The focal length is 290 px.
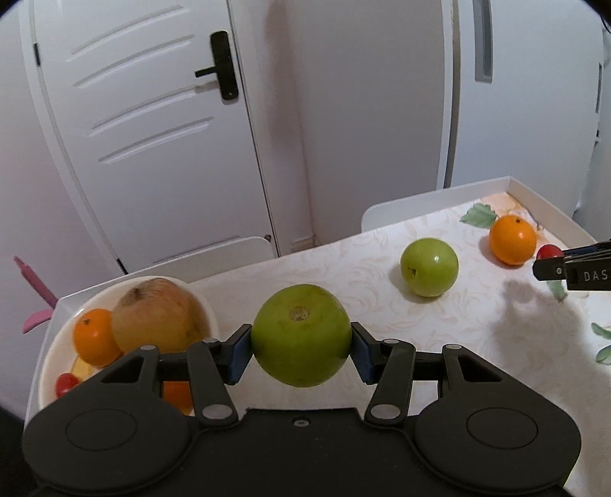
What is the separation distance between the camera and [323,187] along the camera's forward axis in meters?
1.036

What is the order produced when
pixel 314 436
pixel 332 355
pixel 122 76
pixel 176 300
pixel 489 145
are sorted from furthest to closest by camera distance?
pixel 122 76 > pixel 489 145 > pixel 176 300 > pixel 332 355 > pixel 314 436

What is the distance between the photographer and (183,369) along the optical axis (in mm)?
94

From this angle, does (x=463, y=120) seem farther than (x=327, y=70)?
No

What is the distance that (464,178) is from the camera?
0.422m

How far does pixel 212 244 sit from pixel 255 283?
3.519 ft

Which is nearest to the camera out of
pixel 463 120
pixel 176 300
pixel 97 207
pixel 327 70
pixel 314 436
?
pixel 314 436

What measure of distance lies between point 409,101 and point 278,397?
18.38 inches

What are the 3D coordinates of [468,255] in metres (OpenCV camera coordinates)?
(0.190, -0.011, 0.286)

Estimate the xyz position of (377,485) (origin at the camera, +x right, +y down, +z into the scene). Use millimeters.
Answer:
(13, 40, 39)

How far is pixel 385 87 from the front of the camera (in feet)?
1.442

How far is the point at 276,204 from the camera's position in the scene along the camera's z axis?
1262mm

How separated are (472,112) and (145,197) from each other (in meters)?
1.156

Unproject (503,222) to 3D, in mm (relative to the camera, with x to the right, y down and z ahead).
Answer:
(222, -48, 256)

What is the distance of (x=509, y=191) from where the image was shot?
35.1 centimetres

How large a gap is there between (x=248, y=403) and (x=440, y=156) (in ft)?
1.372

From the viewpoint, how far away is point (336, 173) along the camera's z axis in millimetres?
860

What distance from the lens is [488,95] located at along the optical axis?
32.7cm

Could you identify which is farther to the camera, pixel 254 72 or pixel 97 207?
pixel 97 207

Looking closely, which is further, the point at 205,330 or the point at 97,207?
the point at 97,207

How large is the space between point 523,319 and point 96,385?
313mm

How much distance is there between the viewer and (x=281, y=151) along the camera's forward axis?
110.6 cm

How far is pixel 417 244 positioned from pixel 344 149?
22.76 inches
